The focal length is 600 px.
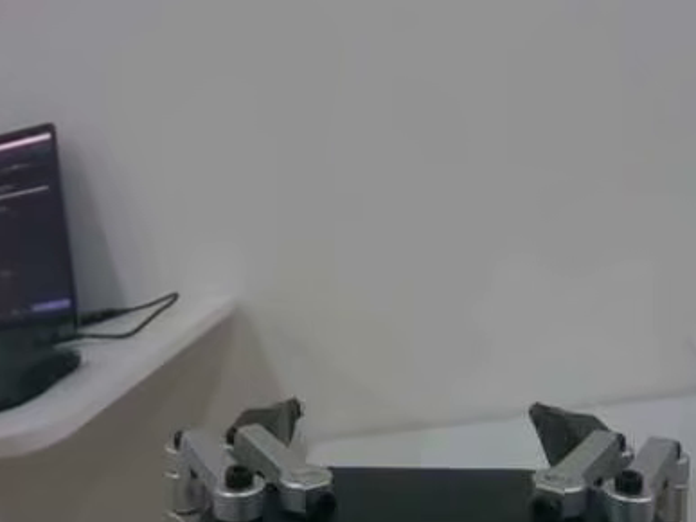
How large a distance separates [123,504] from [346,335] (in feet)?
1.414

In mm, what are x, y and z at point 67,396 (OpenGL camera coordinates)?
(-231, -113, -505)

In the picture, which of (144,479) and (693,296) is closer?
(693,296)

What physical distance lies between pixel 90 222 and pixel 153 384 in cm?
23.2

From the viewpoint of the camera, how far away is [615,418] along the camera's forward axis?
64.2 cm

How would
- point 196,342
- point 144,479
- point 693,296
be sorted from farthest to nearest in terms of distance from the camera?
point 144,479 > point 196,342 > point 693,296

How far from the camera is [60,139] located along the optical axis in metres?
0.805

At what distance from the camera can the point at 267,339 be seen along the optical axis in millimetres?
777

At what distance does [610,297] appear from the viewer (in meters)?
0.665

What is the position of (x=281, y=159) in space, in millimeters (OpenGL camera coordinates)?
(-79, 123, -735)

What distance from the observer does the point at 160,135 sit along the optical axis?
2.526ft

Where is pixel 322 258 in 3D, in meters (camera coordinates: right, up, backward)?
(-0.029, 0.003, -0.742)

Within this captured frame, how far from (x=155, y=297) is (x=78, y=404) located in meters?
0.330

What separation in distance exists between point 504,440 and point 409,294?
203 mm

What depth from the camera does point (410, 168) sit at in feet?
2.291

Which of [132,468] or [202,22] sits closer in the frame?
[202,22]

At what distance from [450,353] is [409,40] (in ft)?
1.218

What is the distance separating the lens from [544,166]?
0.662 meters

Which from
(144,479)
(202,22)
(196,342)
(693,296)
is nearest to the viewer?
(693,296)

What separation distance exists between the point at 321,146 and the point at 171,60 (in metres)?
0.216

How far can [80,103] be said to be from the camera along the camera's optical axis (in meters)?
0.790

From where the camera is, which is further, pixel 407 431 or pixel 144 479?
pixel 144 479

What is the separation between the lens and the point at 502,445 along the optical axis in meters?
0.650
